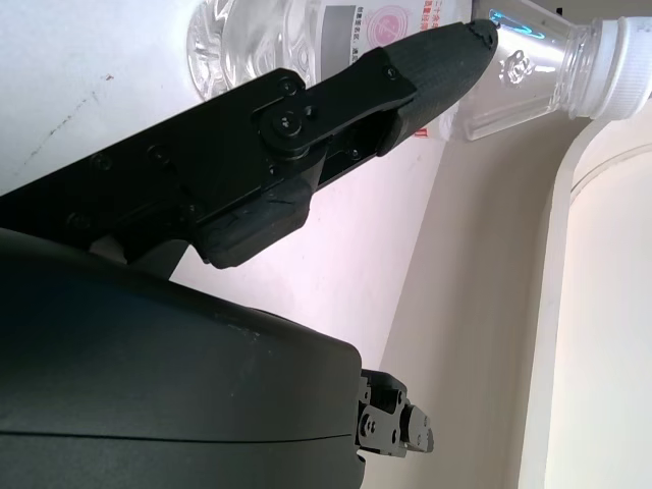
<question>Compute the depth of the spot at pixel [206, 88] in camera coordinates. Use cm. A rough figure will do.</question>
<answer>19 centimeters</answer>
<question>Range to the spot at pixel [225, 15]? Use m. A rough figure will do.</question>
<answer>0.17 meters</answer>
